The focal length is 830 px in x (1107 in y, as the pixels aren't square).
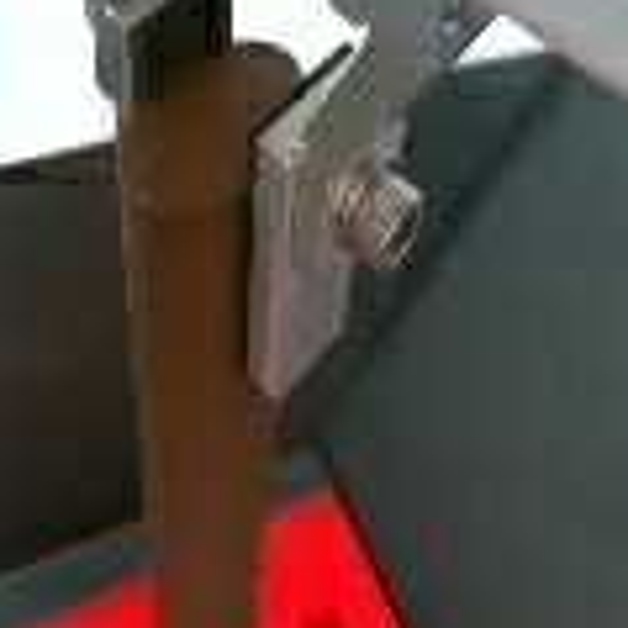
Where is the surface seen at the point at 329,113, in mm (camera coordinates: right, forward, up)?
(2, 119, 21)

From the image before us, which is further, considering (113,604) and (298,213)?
(113,604)

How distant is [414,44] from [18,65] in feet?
0.942

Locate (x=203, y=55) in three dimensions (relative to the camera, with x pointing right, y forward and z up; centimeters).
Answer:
(-1.9, 13.9, 3.2)

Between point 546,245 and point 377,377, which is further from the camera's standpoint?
point 377,377

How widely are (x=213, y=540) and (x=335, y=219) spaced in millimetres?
78

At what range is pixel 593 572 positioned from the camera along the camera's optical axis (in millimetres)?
364

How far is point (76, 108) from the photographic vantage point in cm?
38.0

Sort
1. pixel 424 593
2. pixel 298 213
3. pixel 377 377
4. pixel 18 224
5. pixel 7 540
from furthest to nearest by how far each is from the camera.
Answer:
pixel 377 377 → pixel 424 593 → pixel 7 540 → pixel 18 224 → pixel 298 213

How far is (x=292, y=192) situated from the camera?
119 mm

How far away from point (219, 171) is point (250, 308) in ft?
0.065

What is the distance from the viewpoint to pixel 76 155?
0.315 m

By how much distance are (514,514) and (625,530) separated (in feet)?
0.154

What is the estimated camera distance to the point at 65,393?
35.4 centimetres

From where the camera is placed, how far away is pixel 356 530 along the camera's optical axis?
42.9cm

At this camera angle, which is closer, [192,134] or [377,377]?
[192,134]

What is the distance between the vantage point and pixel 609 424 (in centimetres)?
37.5

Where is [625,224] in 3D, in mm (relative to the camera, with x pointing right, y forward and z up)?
(135, 390, 28)

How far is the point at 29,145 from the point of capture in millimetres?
373

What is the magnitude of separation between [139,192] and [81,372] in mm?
245

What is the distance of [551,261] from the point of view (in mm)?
404

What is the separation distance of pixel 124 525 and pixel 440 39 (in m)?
0.327

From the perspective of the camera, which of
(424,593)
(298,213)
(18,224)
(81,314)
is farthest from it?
(424,593)
